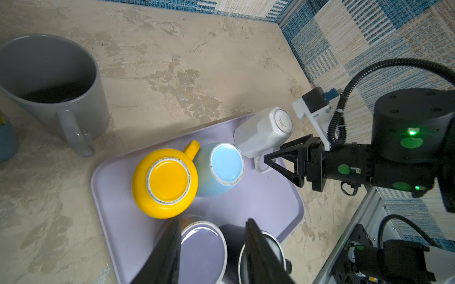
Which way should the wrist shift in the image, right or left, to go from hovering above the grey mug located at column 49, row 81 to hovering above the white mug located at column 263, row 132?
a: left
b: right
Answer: b
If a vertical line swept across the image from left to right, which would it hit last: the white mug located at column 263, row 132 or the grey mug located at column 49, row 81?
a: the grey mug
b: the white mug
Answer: b
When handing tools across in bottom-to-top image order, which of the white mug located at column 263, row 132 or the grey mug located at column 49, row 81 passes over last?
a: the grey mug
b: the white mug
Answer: a
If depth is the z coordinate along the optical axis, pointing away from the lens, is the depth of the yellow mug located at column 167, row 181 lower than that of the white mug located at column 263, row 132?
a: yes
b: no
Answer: a
